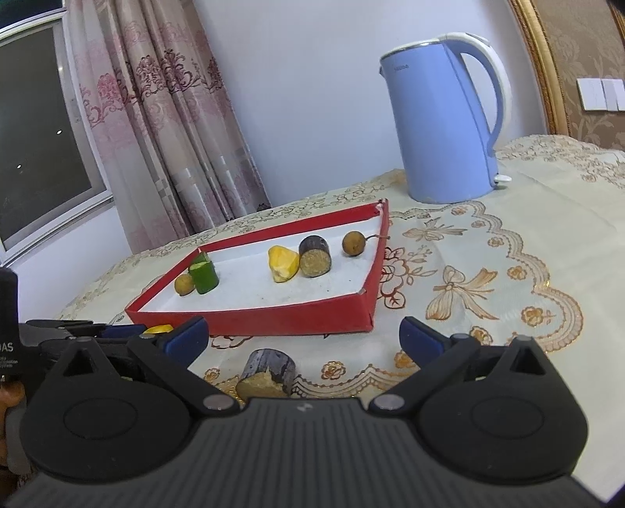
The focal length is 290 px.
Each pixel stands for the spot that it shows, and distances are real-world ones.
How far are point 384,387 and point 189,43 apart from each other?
1.479 metres

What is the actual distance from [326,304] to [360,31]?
42.09 inches

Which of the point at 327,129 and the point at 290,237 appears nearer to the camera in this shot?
the point at 290,237

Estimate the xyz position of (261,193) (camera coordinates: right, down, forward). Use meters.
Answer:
(-0.208, -0.265, 1.421)

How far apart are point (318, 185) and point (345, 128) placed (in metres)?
0.293

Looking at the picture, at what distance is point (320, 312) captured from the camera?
0.688ft

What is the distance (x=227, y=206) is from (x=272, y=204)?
0.324 m

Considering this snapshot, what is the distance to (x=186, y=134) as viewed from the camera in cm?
103.8

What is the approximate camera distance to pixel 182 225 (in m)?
1.033

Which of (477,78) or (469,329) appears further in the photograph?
(477,78)

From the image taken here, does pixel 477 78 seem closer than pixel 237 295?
No

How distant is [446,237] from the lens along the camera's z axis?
28.9cm

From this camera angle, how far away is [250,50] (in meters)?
1.098

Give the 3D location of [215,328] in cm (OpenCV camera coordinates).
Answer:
(-8.5, 7.8, 26.5)

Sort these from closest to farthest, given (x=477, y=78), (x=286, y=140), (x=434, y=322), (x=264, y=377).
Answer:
(x=264, y=377), (x=434, y=322), (x=477, y=78), (x=286, y=140)

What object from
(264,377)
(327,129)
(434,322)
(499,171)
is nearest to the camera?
(264,377)

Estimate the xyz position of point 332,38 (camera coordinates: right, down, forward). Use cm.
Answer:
(11.4, -80.4, 90.7)

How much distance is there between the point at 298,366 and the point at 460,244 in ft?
0.649

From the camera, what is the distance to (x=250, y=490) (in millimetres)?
33

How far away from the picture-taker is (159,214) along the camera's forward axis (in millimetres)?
971

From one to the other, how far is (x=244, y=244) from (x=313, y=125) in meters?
0.888

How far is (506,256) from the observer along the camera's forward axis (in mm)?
218

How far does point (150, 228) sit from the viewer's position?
958 mm
